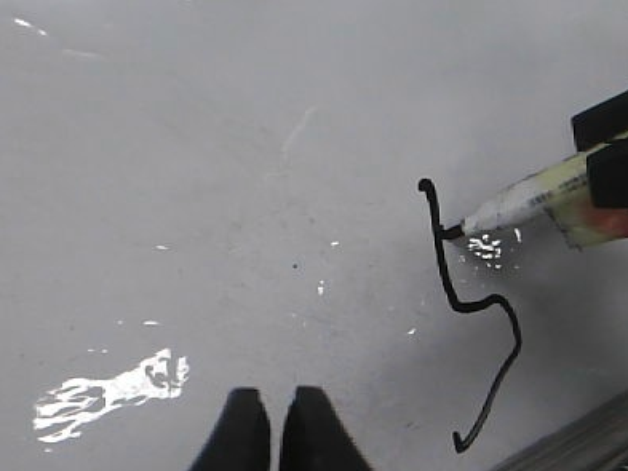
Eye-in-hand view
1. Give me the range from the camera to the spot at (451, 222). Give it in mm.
About 300 mm.
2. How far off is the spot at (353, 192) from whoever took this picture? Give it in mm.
About 278 mm.
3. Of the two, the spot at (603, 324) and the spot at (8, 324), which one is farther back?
The spot at (603, 324).
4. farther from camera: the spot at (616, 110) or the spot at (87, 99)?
The spot at (616, 110).
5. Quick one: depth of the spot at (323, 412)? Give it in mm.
About 103 mm.
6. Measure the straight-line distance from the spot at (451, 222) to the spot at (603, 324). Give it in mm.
About 89 mm.
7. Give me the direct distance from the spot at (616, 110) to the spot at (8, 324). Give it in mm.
About 220 mm.
